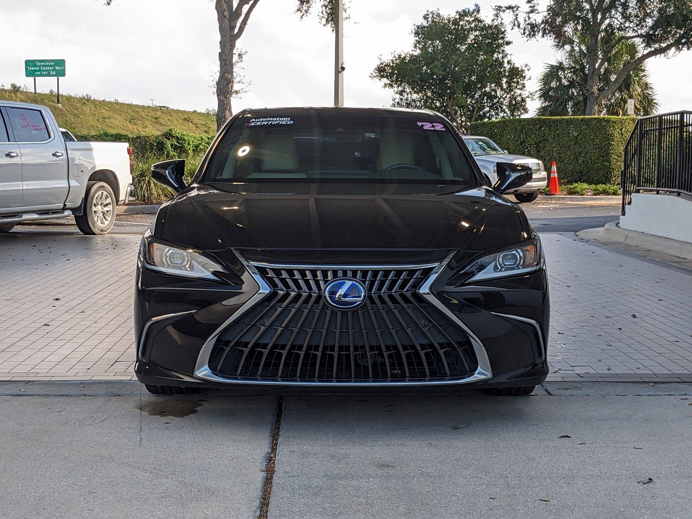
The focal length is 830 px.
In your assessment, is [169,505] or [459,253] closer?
[169,505]

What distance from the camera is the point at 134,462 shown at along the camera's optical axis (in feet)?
11.7

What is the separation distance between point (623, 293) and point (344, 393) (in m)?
4.75

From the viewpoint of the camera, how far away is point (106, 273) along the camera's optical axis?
29.6ft

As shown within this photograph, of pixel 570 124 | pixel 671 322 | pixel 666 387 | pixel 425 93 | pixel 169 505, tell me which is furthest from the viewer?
pixel 425 93

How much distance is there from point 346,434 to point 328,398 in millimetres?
565

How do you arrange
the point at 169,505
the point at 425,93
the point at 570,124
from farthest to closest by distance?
the point at 425,93 → the point at 570,124 → the point at 169,505

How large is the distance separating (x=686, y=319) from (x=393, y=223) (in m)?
3.63

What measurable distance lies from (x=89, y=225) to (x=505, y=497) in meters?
10.8

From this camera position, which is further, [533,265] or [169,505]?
[533,265]

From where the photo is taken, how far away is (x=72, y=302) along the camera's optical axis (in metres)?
7.33

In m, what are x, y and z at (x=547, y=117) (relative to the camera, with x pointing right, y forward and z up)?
(6.28, 25.92, 4.42)

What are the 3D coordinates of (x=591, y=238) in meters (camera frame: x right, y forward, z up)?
(3.68, 12.50, 0.32)

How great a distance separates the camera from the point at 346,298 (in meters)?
3.61

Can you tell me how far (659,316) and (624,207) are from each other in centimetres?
651

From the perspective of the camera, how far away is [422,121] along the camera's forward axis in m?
5.63

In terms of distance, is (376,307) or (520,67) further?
(520,67)

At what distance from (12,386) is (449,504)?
9.19 feet

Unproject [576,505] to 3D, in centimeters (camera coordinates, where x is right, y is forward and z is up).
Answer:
(87, 313, -93)

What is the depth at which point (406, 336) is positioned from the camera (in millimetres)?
3643

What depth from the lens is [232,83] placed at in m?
23.1

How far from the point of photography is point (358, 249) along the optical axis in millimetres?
3711

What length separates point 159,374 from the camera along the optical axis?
3.88 meters
